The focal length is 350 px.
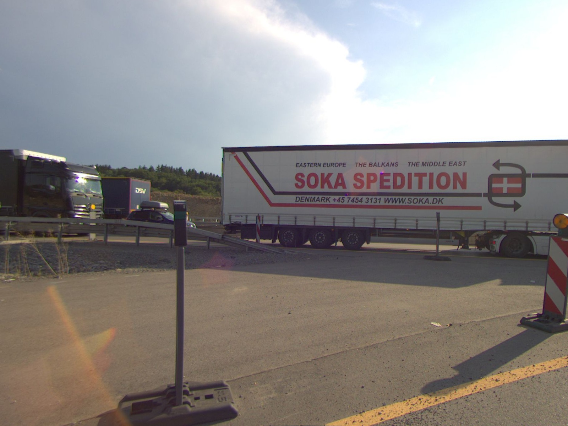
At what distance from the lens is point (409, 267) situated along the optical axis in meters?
8.73

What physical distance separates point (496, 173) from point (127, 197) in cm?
2568

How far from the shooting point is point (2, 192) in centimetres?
1816

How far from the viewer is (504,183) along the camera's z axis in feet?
39.4

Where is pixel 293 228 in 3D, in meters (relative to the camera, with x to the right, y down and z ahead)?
(0.44, 0.68, 16.07)

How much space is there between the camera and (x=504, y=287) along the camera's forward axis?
21.7 ft

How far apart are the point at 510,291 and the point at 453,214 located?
6720mm

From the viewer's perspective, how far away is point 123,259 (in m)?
10.1

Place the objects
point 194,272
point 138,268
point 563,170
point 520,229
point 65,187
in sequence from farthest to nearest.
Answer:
point 65,187 → point 520,229 → point 563,170 → point 138,268 → point 194,272

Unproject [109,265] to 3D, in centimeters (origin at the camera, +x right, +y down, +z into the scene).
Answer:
(-437, 126, 911)

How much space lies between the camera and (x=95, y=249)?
1097 cm

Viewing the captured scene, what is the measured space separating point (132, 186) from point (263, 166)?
17.5m

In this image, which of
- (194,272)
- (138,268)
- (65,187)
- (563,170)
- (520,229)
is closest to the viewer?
(194,272)

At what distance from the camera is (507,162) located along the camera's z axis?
1198 cm

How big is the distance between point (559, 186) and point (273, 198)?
10427 millimetres

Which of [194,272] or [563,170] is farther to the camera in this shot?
[563,170]

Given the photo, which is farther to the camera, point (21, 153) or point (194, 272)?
point (21, 153)

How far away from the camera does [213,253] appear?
34.7 feet

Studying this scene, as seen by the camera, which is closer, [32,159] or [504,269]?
[504,269]

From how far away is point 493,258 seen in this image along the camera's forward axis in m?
10.5

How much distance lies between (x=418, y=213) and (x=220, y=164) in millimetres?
8338

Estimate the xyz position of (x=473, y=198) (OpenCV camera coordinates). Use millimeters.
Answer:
(6896, -515, 12308)

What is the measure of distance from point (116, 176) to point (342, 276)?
1023 inches
